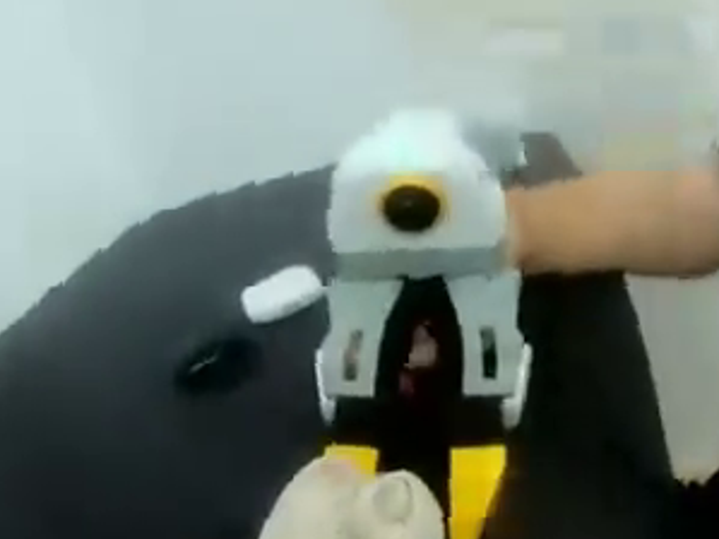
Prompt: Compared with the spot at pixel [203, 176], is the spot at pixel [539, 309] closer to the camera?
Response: Yes.

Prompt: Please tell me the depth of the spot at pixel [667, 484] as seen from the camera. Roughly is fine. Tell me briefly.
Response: The spot at pixel [667, 484] sits about 16 centimeters away.

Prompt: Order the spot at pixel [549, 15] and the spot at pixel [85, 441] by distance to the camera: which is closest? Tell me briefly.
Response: I'd say the spot at pixel [85, 441].

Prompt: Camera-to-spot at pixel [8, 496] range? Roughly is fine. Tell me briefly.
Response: Close to 24 centimeters.

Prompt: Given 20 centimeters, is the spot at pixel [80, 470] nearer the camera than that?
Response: No.

